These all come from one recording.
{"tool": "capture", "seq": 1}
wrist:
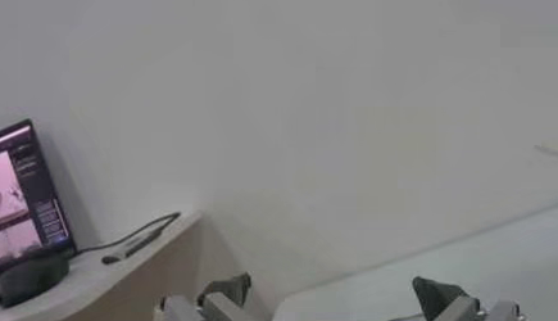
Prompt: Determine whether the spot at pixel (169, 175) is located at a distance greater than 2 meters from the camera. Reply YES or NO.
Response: NO

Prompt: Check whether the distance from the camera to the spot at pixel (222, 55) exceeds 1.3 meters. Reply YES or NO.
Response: NO

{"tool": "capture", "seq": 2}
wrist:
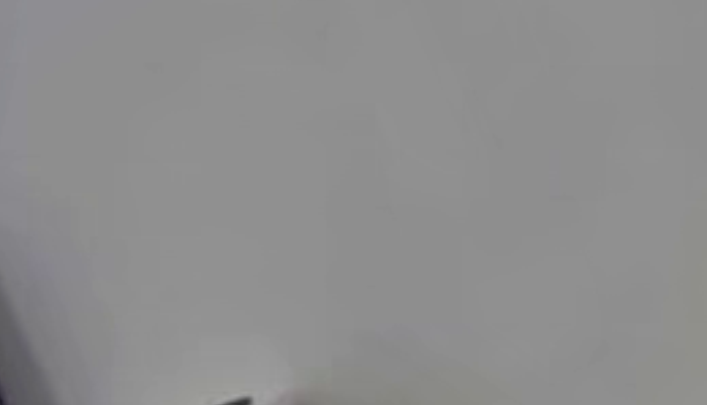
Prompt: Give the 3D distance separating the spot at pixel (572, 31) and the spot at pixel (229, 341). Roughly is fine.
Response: about 0.38 meters

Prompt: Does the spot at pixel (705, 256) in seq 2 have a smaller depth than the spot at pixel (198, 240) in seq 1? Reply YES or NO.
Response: YES

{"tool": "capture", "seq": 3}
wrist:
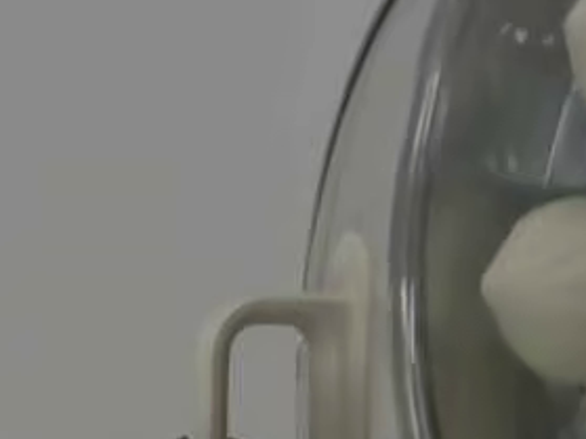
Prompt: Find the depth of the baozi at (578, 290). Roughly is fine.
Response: about 0.26 meters

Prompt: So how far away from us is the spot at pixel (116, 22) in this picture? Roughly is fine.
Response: about 0.55 meters

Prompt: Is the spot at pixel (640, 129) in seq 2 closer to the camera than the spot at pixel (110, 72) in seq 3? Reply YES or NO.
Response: NO

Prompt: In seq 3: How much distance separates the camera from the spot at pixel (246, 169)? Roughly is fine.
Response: about 0.55 meters

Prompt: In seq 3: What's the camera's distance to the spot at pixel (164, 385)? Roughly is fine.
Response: about 0.51 meters

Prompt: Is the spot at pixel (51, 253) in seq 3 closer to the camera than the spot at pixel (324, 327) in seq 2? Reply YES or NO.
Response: YES

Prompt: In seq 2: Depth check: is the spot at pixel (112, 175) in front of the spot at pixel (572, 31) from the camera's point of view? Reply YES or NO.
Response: NO

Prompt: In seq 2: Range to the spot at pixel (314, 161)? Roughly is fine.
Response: about 0.75 meters

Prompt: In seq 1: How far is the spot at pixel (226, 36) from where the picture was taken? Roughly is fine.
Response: about 0.71 meters

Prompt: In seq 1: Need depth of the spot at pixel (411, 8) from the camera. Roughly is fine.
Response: about 0.64 meters

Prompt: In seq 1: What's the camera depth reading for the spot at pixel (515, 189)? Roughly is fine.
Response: about 0.64 meters

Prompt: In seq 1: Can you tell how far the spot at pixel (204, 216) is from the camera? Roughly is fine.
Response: about 0.77 meters

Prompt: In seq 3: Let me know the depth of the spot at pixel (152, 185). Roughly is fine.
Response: about 0.53 meters

